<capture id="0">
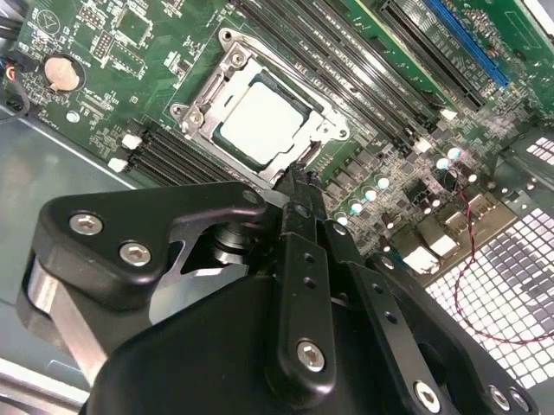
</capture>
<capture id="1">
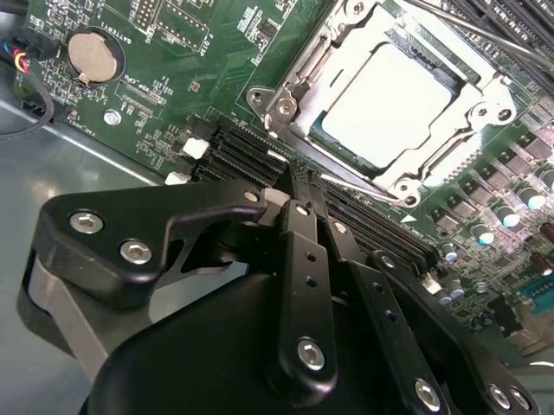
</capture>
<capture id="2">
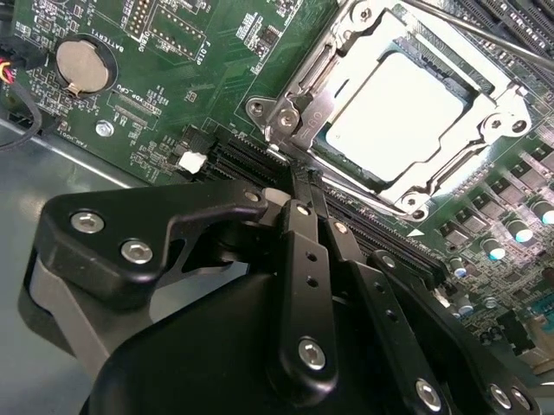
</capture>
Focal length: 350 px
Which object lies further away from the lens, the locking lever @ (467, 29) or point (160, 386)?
The locking lever @ (467, 29)

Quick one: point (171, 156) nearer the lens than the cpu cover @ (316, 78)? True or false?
False

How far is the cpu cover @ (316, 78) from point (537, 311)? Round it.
8in

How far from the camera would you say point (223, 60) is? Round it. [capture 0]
8in

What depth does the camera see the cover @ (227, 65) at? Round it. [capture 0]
8in

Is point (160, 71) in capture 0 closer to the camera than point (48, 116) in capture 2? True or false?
False

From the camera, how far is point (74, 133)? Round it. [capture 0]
9in

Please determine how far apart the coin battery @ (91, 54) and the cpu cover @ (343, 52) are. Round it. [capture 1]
4in

